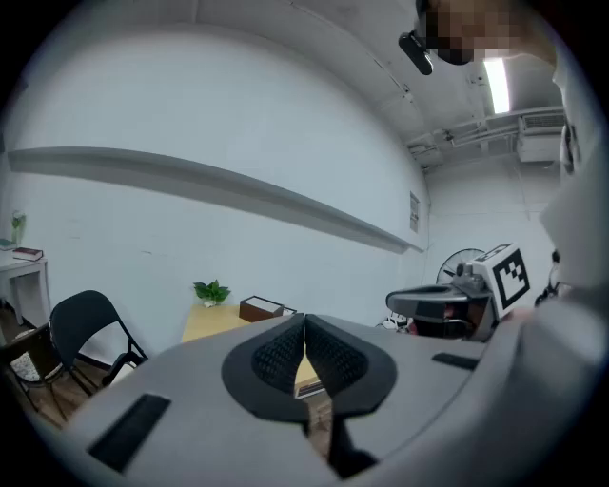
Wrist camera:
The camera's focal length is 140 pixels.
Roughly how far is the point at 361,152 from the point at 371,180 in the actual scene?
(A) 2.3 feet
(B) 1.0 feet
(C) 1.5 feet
(B)
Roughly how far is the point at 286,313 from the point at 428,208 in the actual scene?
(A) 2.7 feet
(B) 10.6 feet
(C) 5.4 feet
(B)
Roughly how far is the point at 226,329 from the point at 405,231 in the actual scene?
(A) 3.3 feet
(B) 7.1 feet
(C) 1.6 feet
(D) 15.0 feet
(B)
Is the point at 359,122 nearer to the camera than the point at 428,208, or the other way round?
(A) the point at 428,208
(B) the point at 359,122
(B)
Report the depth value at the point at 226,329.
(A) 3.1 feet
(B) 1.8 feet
(B)
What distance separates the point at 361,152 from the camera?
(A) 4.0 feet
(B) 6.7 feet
(A)
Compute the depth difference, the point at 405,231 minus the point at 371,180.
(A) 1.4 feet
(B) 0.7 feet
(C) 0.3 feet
(A)
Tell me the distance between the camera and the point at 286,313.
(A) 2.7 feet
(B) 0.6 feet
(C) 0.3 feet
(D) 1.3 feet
(A)
